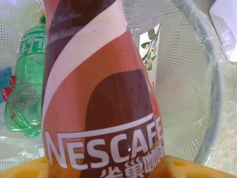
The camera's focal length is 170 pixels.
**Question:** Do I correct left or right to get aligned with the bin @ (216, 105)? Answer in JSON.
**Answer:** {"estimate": "right"}

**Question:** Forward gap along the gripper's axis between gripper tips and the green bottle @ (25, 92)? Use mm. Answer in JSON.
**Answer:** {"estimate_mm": 60}

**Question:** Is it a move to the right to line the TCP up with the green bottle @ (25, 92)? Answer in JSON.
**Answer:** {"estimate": false}

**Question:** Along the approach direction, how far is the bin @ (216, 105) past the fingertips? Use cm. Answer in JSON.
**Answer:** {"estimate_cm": 5.1}

